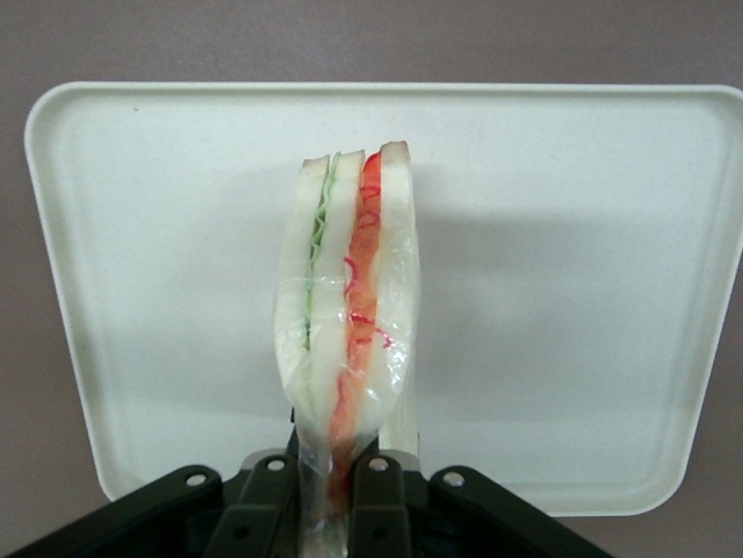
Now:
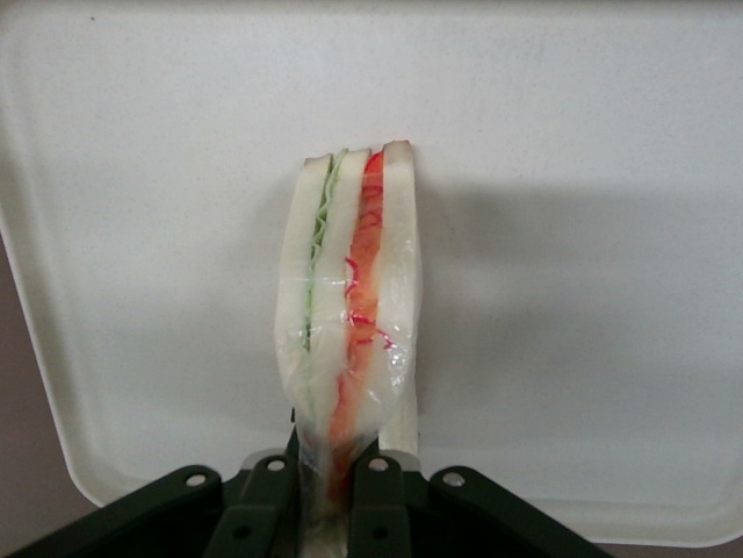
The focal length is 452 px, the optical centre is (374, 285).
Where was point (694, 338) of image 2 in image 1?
[614, 343]
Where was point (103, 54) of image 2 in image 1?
[143, 134]
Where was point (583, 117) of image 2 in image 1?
[516, 177]
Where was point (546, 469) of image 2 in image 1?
[507, 457]
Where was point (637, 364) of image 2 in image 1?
[573, 365]
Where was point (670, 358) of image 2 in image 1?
[597, 360]
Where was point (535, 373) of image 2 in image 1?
[493, 376]
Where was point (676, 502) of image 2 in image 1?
[613, 479]
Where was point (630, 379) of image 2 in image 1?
[568, 378]
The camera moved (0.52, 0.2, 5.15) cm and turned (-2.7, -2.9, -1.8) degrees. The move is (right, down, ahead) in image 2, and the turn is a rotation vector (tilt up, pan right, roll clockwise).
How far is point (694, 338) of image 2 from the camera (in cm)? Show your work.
In image 1: (614, 343)
Lens distortion: small
Without the rotation = (614, 343) rotated by (2.7, 2.9, 1.8) degrees = (641, 331)
Shift in x = 641 − 694 = -53 px
Pixels from centre = 641 − 374 = 267 px
Depth = (focal length × move right − pixels from centre × move ahead) / shift = (452 × 0.52 − 267 × 5.15) / (-53) = (235.04 − 1375.05) / (-53) = -1140.01 / (-53) = 21.5 cm
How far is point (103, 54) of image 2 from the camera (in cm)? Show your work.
In image 1: (143, 134)
Lens distortion: small
Without the rotation = (143, 134) rotated by (2.7, 2.9, 1.8) degrees = (173, 107)
Shift in x = 173 − 103 = 70 px
Pixels from centre = 173 − 374 = -201 px
Depth = (focal length × move right − pixels from centre × move ahead) / shift = (452 × 0.52 − (-201) × 5.15) / 70 = (235.04 − (-1035.15)) / 70 = 1270.19 / 70 = 18.1 cm
